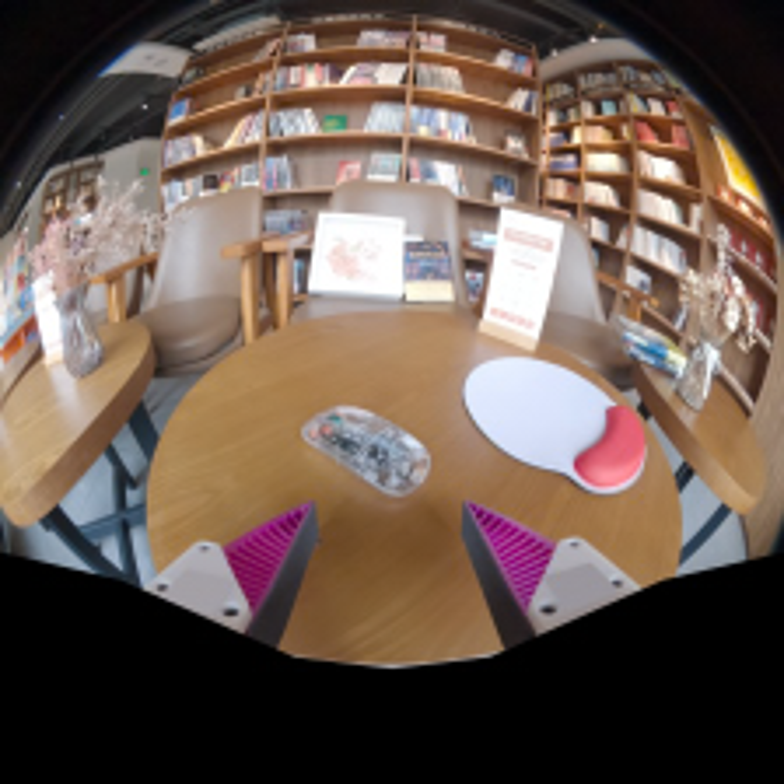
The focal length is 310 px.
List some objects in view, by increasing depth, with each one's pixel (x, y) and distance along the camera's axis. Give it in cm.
- white mouse pad: [544, 414], 33.1 cm
- white sign stand: [519, 288], 45.3 cm
- beige chair: [190, 309], 82.4 cm
- dark book: [425, 264], 93.4 cm
- beige chair: [428, 211], 95.7 cm
- dark book: [502, 187], 164.6 cm
- dark book: [474, 281], 189.4 cm

